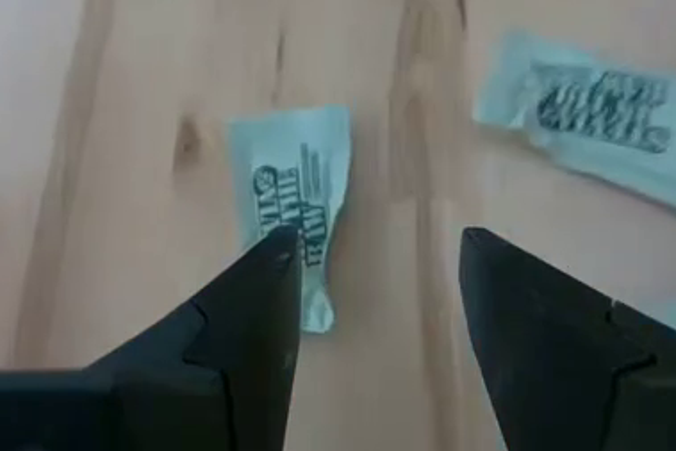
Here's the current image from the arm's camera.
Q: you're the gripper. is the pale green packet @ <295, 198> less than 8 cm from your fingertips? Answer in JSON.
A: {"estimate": true}
